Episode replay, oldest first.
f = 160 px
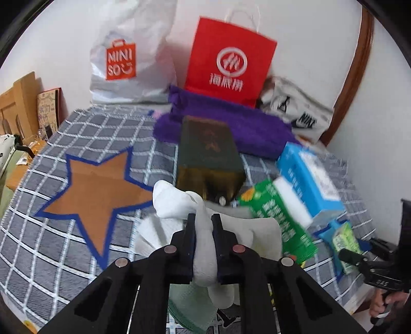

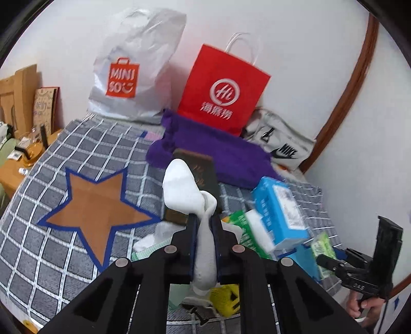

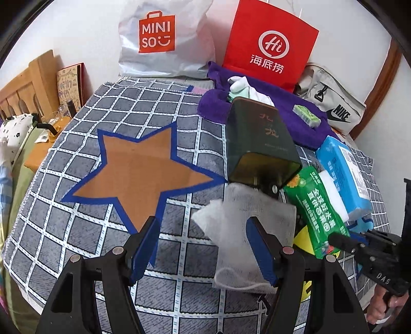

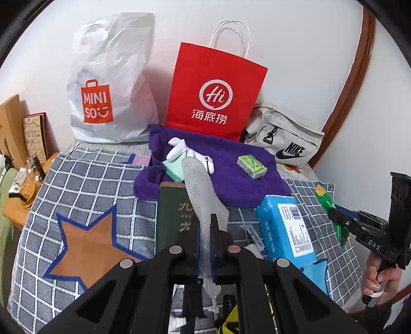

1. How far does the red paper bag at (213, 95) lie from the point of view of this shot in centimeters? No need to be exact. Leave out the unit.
36
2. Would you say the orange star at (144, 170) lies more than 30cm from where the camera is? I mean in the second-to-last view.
no
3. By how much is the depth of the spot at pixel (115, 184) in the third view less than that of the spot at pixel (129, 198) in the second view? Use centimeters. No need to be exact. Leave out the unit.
7
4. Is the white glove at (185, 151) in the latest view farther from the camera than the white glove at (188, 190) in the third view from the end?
yes
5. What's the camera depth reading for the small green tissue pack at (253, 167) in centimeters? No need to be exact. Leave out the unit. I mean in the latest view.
40
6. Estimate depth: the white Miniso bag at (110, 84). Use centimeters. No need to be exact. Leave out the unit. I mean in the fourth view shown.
23
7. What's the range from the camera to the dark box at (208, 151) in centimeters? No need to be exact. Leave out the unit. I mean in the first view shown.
18
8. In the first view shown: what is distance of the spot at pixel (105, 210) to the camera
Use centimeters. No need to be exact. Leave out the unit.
16
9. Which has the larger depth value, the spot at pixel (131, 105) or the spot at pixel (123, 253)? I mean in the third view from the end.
spot at pixel (131, 105)
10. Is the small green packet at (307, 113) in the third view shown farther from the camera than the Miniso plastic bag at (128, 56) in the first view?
yes
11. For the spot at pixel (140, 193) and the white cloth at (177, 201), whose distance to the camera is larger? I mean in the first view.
spot at pixel (140, 193)
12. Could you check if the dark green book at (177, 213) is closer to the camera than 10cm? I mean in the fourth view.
no
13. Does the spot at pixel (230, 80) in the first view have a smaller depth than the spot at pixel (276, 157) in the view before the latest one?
no
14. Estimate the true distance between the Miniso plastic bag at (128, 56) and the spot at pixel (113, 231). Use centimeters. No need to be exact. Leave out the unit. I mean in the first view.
35
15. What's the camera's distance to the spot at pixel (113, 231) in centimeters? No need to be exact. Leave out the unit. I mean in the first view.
15
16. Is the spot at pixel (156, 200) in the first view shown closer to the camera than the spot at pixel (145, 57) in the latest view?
yes
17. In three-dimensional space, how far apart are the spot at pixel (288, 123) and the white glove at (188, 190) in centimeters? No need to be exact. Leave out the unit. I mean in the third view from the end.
54
